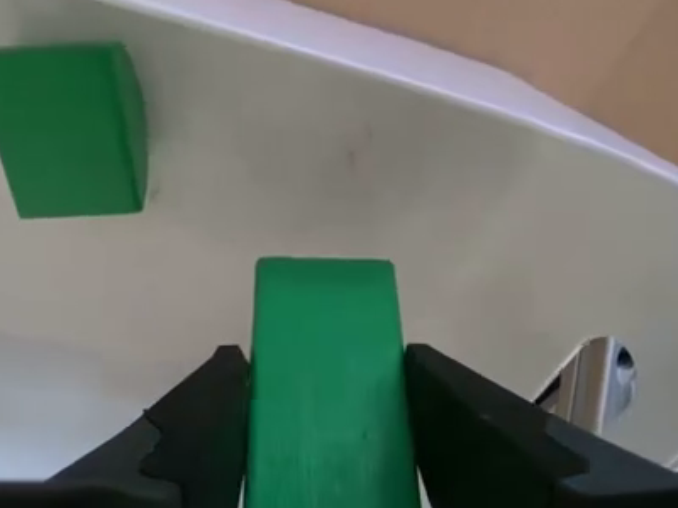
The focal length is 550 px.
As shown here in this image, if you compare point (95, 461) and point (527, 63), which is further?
point (527, 63)

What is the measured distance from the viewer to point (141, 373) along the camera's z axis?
17.1 cm

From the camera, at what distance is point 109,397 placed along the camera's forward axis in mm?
160

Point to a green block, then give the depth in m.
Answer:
(331, 410), 0.090 m

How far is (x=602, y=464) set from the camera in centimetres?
6.5

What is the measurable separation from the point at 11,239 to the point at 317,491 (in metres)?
0.120

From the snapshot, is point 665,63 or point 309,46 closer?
point 309,46

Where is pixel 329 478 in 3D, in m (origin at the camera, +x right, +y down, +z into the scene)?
(-0.002, 0.035, 0.084)

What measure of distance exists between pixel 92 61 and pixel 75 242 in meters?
0.069

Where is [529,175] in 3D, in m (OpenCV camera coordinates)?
(0.046, -0.019, 0.143)

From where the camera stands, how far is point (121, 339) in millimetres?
171

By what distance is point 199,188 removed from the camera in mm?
151

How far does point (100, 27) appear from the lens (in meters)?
0.124

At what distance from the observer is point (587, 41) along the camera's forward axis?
0.148 metres

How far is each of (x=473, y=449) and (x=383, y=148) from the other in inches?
3.74

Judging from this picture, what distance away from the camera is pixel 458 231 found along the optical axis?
159 millimetres

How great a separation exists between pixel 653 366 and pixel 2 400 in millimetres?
163

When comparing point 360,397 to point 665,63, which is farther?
point 665,63
